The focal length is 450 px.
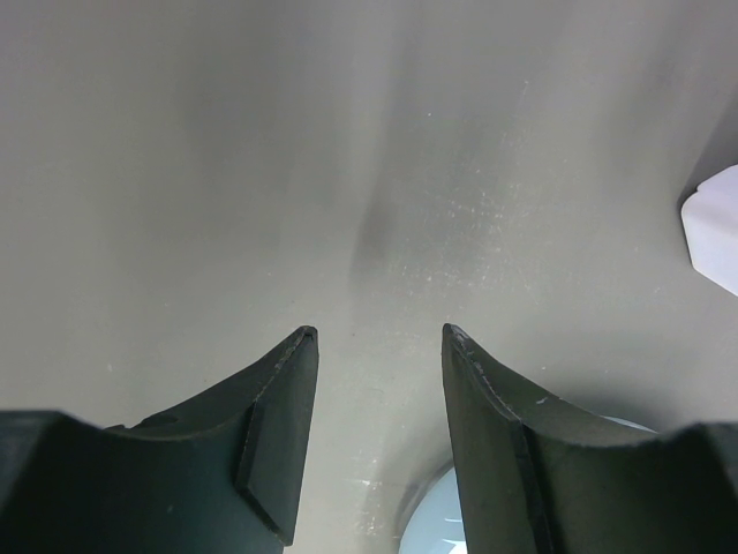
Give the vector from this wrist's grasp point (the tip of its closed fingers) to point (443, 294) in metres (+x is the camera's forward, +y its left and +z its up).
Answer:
(0.043, -0.028, 0.012)

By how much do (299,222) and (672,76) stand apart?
0.486ft

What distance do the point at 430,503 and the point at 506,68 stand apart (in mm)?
197

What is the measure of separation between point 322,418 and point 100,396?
98 mm

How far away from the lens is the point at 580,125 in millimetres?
168

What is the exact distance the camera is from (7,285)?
0.556ft

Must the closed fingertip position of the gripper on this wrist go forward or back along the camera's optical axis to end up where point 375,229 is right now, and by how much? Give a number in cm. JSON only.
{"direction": "forward", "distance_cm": 2.7}

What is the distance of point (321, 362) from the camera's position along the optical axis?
0.658 ft

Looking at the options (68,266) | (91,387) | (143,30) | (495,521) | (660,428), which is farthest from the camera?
(660,428)

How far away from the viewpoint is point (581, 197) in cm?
18.0

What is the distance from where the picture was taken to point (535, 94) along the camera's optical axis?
16.1 centimetres

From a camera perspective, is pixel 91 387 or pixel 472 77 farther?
pixel 91 387

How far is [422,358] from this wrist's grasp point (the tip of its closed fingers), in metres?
0.063

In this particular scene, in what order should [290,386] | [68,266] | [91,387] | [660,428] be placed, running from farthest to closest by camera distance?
[660,428], [91,387], [68,266], [290,386]

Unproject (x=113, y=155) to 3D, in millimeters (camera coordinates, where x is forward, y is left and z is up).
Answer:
(154, 90, 42)

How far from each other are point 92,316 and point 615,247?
0.717 ft

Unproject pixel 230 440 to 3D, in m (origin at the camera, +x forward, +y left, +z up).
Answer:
(0.065, 0.021, -0.024)

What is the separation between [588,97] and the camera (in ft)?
0.537

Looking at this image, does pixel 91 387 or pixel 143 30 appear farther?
pixel 91 387

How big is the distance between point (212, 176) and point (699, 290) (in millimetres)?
218

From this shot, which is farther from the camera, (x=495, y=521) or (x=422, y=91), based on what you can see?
(x=422, y=91)

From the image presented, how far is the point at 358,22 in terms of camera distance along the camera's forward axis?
0.477 ft

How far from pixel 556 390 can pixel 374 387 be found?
92 millimetres

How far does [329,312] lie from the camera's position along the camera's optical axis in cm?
19.0

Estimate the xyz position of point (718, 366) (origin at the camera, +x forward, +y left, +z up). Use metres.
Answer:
(0.229, -0.177, -0.046)

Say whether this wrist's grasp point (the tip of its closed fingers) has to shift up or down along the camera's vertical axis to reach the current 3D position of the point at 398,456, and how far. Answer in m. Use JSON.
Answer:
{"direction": "down", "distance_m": 0.073}

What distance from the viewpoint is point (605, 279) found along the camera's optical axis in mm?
198
